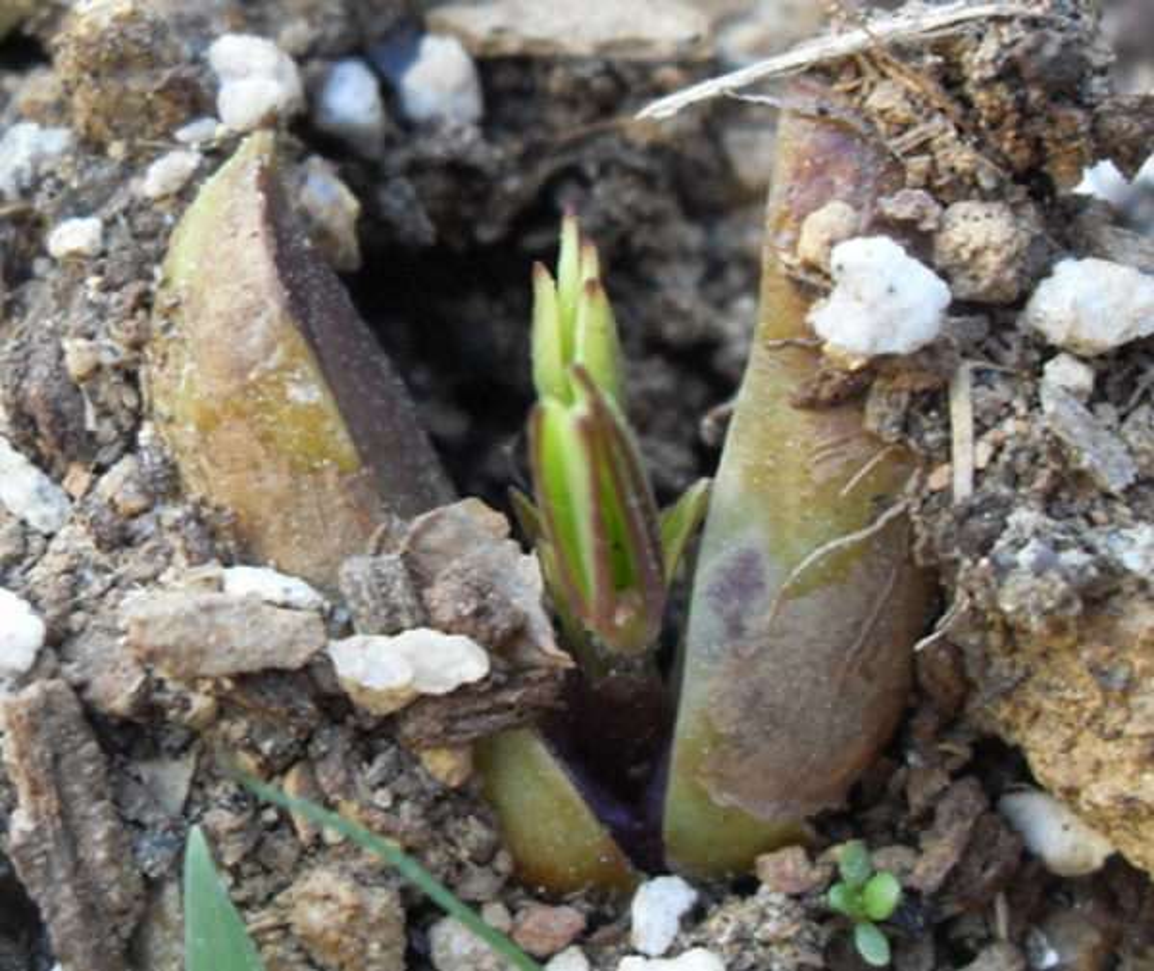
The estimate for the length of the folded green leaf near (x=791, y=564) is 4.0 centimetres.
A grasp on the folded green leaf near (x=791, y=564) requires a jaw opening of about 1.2 centimetres.
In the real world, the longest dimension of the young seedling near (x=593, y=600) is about 3.3 centimetres.
